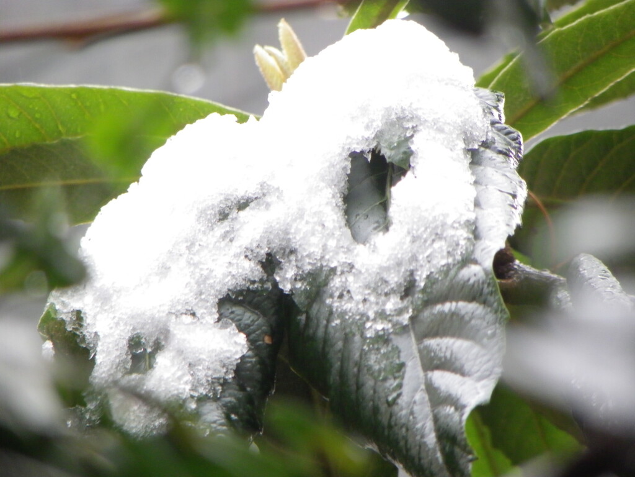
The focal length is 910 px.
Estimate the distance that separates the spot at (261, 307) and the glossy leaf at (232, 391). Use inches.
Estimated: 1 in.
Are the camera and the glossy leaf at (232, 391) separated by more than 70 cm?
no
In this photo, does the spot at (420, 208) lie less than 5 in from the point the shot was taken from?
no
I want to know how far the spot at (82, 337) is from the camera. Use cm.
30 cm or so.
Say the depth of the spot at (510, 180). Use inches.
Maybe 10 in.
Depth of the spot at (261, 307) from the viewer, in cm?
I'd say 28 cm.
